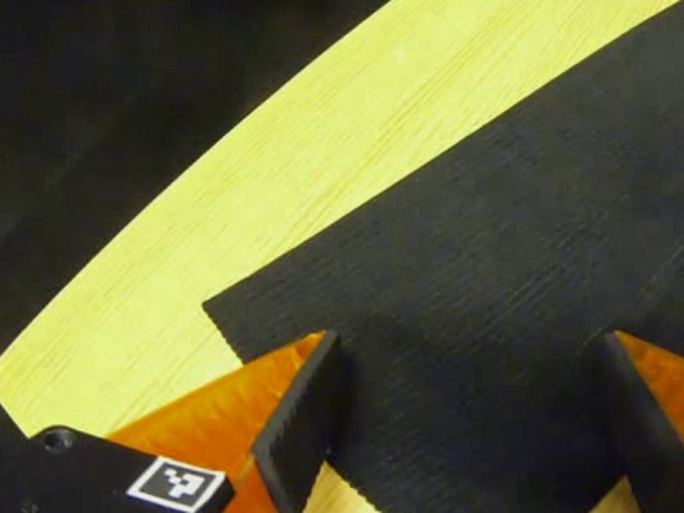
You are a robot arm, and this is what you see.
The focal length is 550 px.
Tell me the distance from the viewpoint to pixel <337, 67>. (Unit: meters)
About 0.227 m.

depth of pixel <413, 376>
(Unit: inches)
About 5.8 in.

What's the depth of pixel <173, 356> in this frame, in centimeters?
About 16.7 cm.

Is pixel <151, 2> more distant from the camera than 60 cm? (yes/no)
No.

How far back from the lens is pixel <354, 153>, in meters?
About 0.196 m.

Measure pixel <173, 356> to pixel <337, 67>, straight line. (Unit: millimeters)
About 156 mm.

